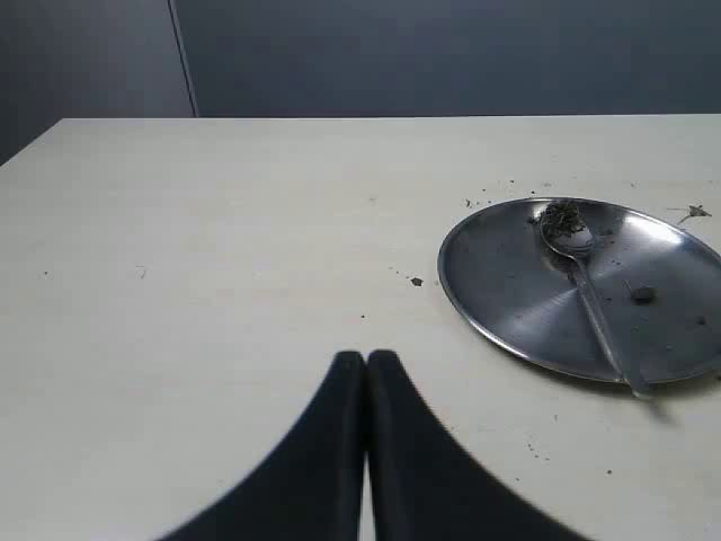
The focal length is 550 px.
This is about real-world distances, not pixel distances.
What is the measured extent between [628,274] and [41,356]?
1.327ft

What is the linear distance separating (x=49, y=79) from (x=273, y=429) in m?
0.896

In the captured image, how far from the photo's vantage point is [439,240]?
45.3cm

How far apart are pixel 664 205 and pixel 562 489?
30.9 centimetres

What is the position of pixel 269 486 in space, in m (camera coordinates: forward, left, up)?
(0.069, 0.011, -0.030)

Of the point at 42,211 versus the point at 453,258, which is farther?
the point at 42,211

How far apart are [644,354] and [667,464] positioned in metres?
0.073

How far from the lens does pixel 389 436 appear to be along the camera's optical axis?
0.083 meters

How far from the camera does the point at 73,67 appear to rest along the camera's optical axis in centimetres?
94.7

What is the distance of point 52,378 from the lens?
345 mm

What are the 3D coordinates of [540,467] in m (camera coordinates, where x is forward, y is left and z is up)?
(0.284, -0.092, -0.112)

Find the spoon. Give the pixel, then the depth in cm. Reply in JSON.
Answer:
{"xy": [586, 295], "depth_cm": 38.3}

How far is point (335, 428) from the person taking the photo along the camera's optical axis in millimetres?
84

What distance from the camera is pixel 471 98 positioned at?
0.927 meters

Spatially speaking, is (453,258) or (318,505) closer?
(318,505)

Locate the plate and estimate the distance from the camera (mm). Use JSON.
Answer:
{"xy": [501, 283], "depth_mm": 399}

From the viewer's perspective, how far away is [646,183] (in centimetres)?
52.1

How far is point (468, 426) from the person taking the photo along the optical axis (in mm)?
305

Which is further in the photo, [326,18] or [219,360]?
[326,18]
